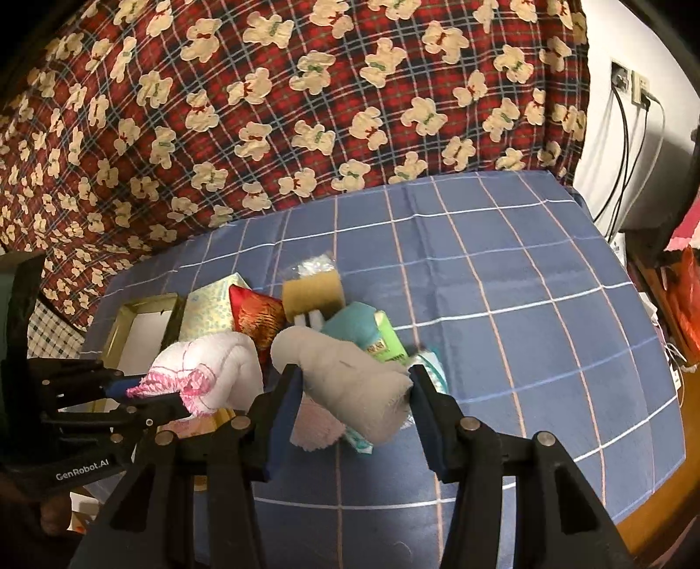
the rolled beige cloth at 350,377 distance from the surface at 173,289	47.4cm.
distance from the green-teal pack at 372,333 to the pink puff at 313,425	10.6cm.
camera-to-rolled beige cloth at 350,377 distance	10.4cm.
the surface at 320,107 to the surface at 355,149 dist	9.8cm.
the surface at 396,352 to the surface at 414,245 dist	17.2cm.
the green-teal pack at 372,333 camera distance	25.9cm.
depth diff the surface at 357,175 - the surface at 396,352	20.4cm.
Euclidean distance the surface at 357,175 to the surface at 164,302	40.4cm.
